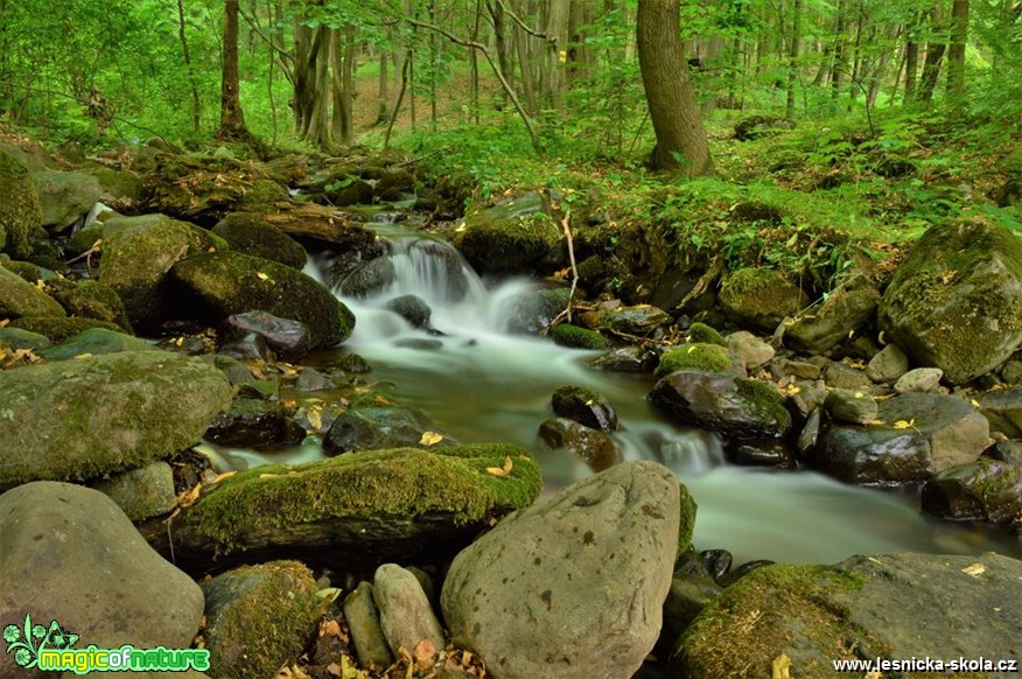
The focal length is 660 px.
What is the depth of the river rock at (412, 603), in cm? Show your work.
Opposite edges: (392, 563), (432, 653)
Actual size ≈ 40.3 cm
Apparent size = sqrt((432 - 392)^2 + (653 - 563)^2) = 98 px
Distance from the camera = focal length * actual size / apparent size = 660 * 40.3 / 98 = 271.4 cm
